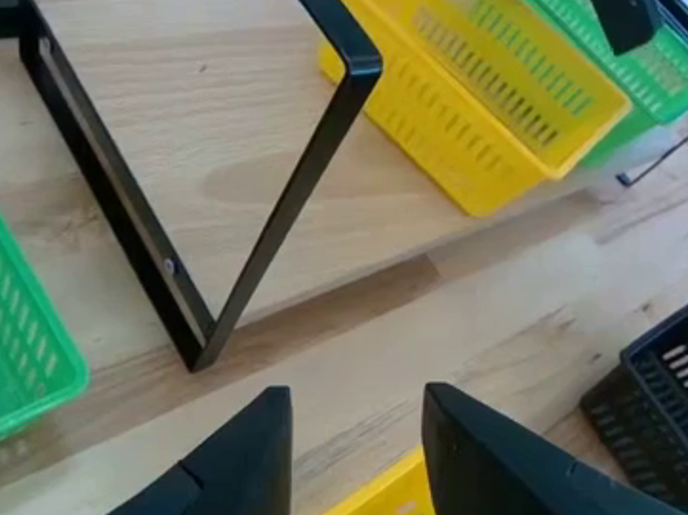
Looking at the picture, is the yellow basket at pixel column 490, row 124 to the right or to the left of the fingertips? right
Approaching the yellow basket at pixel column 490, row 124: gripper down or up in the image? up
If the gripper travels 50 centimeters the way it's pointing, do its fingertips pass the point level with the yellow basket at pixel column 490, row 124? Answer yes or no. Yes.
